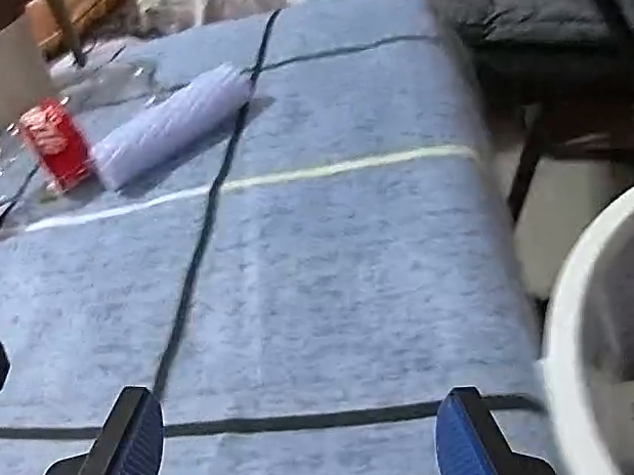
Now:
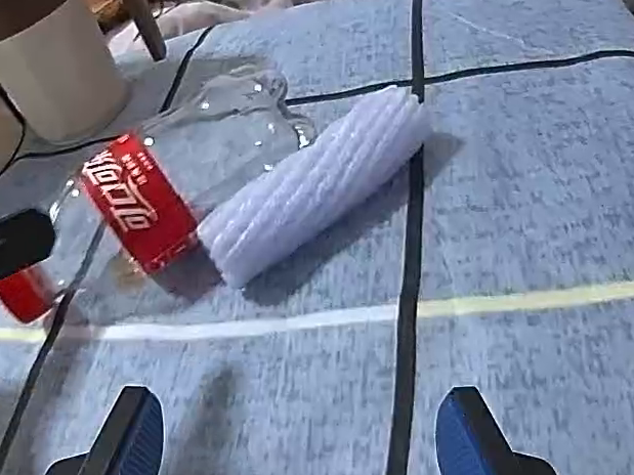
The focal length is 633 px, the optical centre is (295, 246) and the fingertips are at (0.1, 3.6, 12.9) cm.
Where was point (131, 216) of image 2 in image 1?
[50, 143]
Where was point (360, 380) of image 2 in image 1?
[180, 225]
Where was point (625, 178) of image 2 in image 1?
[376, 107]
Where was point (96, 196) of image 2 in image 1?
[28, 132]
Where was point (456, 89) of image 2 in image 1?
[281, 71]
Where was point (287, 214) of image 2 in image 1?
[148, 140]
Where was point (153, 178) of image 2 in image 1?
[65, 120]
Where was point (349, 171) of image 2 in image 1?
[190, 113]
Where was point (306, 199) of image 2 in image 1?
[160, 131]
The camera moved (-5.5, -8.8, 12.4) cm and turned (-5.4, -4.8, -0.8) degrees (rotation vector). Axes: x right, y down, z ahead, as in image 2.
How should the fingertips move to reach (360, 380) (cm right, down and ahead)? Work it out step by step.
Match in image 1: (180, 225)
Lens distortion: small
Corrected for the turn = (180, 225) rotated by (5.4, 4.8, 0.8) degrees = (234, 164)
Parallax in y = 164 - 380 = -216 px
Pixels from centre = 164 - 246 = -82 px
Depth = (focal length * move down - pixels from centre * move ahead) / parallax = (633 * (-8.8) - (-82) * 12.4) / (-216) = (-5570.4 - (-1016.8)) / (-216) = -4553.6 / (-216) = 21.1 cm
Right of the camera = (x - centre x) * depth / focal length = (360 - 295) * 21.1 / 633 = 2.2 cm
Down from the camera = (y - centre y) * depth / focal length = (380 - 246) * 21.1 / 633 = 4.5 cm
From the fingertips = (right, down, depth) - fingertips = (2.2, 4.5, 21.1) - (0.1, 3.6, 12.9) = (2.1, 0.9, 8.2) cm
If I closed now, would that point be between the fingertips? no
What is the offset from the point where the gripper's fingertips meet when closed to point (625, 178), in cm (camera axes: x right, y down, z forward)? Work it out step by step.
Match in image 1: (376, 107)
Lens distortion: too large to triangulate
Depth ≈ 23.4 cm
Right of the camera ≈ 13.6 cm
Down from the camera ≈ -2.8 cm
From the fingertips = (right, down, depth) - fingertips = (13.6, -2.8, 23.4) - (0.1, 3.6, 12.9) = (13.5, -6.4, 10.5) cm
If I closed now, would that point be between the fingertips? no
